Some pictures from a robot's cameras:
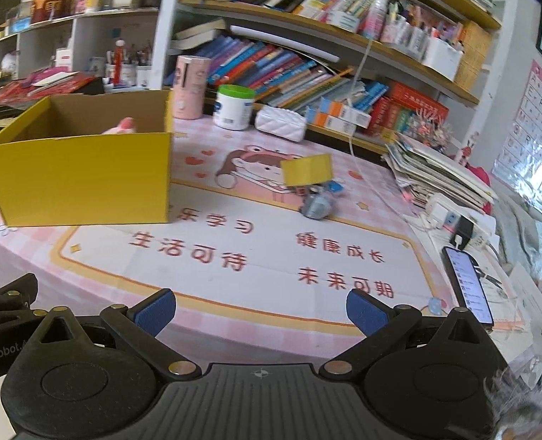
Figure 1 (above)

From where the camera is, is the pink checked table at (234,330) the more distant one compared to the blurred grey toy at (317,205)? No
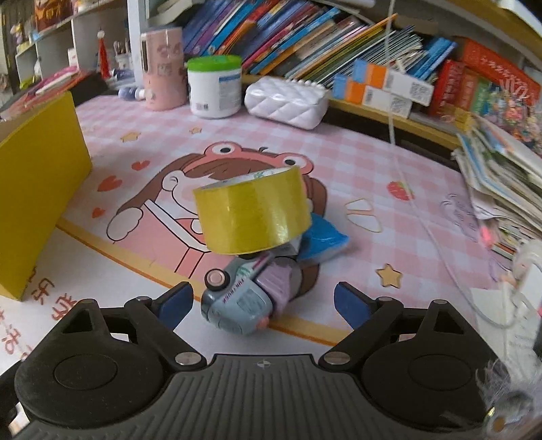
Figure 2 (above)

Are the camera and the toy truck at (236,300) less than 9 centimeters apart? No
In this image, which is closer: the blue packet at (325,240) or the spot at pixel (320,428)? spot at pixel (320,428)
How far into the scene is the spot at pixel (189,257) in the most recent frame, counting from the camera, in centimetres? 20.2
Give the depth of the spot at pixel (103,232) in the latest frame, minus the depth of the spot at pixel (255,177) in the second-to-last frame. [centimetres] -24.0
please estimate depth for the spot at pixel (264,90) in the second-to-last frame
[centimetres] 70.4
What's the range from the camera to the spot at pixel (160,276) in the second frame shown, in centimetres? 18.7
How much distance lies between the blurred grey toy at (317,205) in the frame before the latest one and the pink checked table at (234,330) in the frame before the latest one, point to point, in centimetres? 21.6
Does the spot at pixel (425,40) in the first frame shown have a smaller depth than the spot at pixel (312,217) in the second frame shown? No
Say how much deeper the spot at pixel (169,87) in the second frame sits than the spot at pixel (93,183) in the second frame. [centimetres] 13.0
